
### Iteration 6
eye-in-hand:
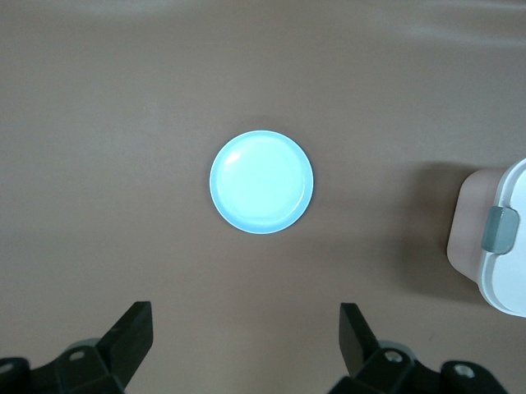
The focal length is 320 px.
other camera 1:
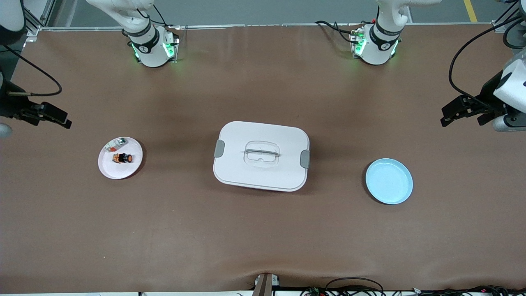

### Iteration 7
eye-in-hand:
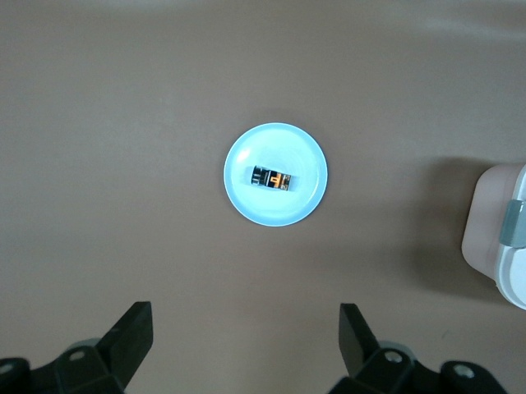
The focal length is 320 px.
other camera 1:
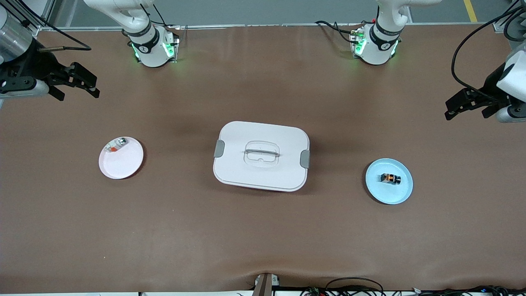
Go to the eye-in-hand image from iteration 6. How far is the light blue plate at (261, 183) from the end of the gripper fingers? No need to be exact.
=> The separation between the fingertips and the light blue plate at (261, 183) measures 430 millimetres.
